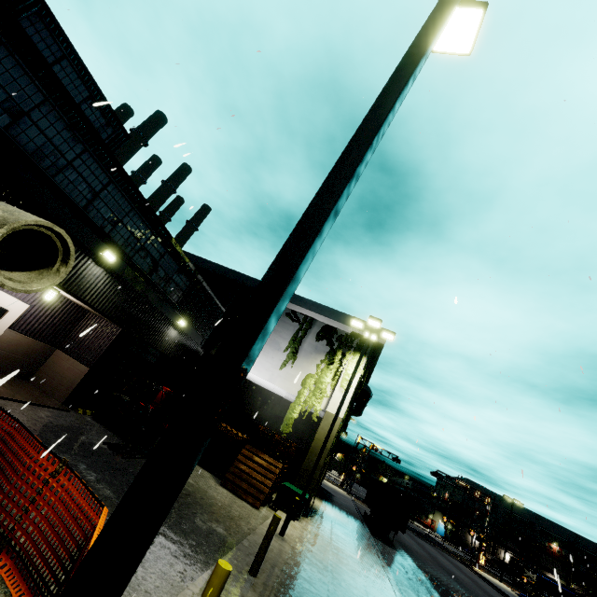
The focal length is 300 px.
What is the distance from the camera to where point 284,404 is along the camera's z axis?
21.3 metres

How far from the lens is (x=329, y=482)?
1791 inches

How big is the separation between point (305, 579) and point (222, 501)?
13.8 ft

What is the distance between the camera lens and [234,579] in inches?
237

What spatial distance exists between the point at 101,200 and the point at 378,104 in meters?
10.7

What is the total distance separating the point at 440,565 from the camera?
26.0 metres

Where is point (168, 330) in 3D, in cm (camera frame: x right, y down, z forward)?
(-673, 166, 1544)

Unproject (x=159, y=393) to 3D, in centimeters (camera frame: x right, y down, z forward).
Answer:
(-727, 497, 1566)

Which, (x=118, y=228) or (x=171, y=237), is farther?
(x=171, y=237)

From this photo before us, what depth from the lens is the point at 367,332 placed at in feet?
56.4

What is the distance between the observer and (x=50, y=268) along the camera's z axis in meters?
4.54

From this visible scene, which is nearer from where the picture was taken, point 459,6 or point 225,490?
point 459,6

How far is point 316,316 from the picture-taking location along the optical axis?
1941 centimetres

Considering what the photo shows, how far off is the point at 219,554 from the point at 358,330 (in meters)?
13.1

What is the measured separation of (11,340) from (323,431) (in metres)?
14.1

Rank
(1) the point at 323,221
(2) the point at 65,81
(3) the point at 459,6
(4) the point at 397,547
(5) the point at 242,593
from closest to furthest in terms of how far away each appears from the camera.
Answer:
(1) the point at 323,221 < (3) the point at 459,6 < (5) the point at 242,593 < (2) the point at 65,81 < (4) the point at 397,547

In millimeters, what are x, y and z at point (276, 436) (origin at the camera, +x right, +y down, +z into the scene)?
(-1080, 6781, 14711)

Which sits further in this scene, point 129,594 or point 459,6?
point 459,6

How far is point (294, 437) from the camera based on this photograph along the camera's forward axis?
2022 centimetres

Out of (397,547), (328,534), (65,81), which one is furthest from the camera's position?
(397,547)

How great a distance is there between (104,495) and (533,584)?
3965 centimetres

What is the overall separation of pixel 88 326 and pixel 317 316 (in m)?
12.2

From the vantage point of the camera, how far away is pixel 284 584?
273 inches
